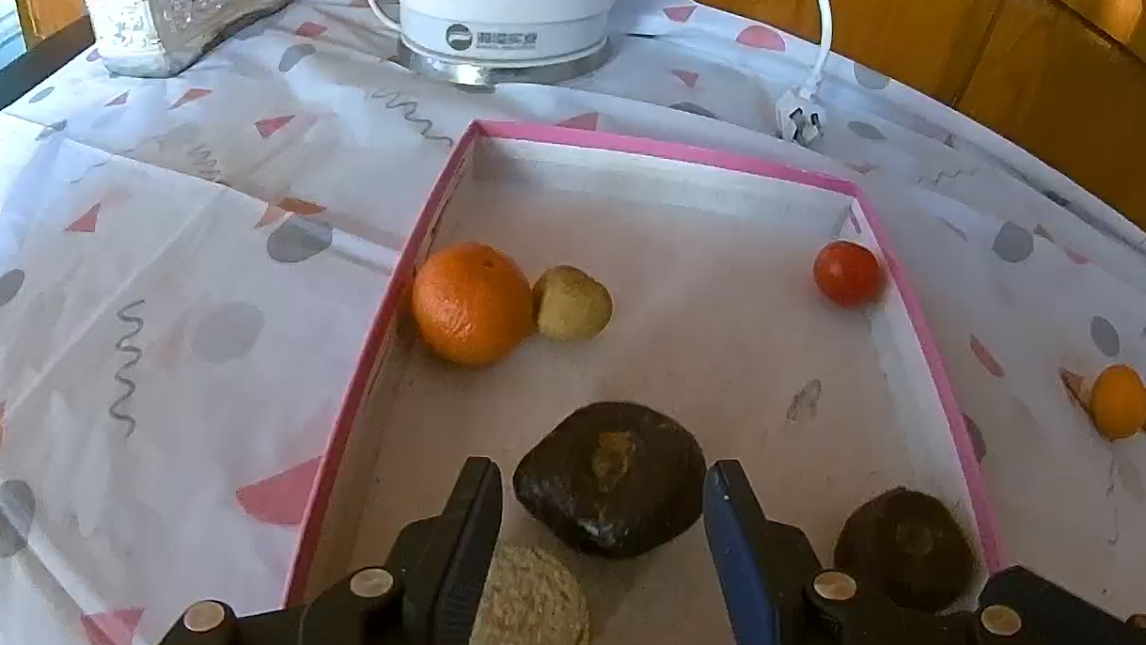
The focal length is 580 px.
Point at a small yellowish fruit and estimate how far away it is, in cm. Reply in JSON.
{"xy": [573, 305], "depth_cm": 18.3}
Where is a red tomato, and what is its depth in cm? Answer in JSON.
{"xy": [847, 272], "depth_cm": 21.4}
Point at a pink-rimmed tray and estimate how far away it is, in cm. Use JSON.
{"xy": [455, 178], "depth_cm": 22.3}
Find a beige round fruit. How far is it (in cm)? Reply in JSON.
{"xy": [525, 615], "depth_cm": 11.1}
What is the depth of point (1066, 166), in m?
0.379
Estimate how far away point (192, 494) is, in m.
0.139
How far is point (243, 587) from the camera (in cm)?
12.5
